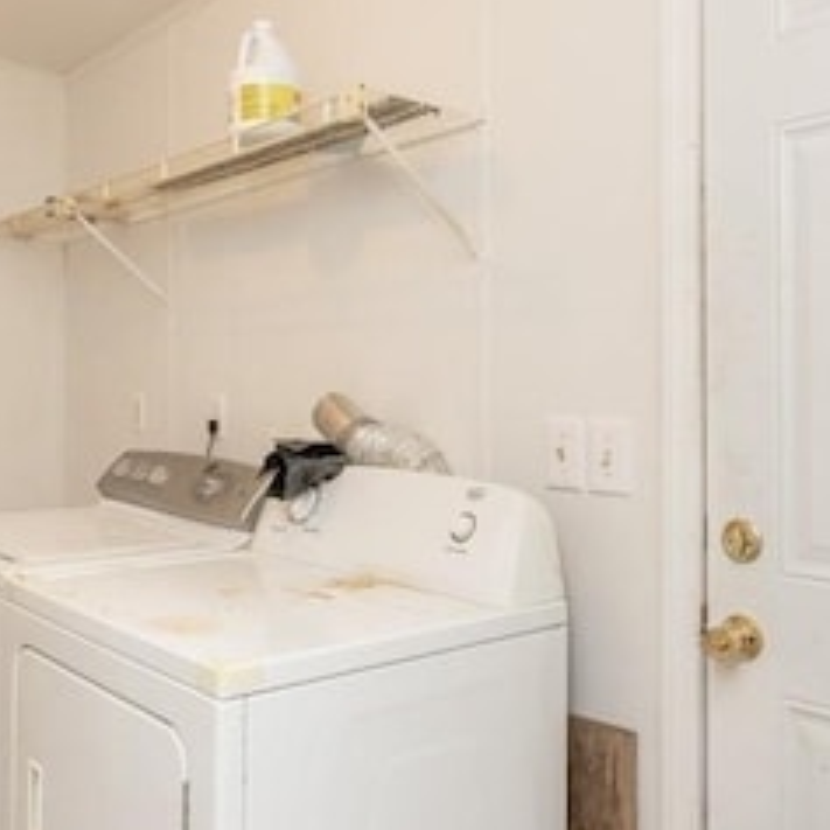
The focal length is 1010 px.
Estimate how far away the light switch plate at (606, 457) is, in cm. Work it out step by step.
Edge pixels: (608, 418), (610, 495)
Real size ≈ 12.4 cm
Size in the image = sqrt((610 - 608)^2 + (495 - 418)^2) = 77 px
Distance from the camera = focal length * real size / size in the image = 1010 * 12.4 / 77 = 162.6 cm
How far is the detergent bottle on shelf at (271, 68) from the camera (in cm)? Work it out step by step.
Edge pixels: (264, 19), (266, 128)
Real size ≈ 20.4 cm
Size in the image = sqrt((266 - 264)^2 + (128 - 19)^2) = 109 px
Distance from the camera = focal length * real size / size in the image = 1010 * 20.4 / 109 = 189.0 cm
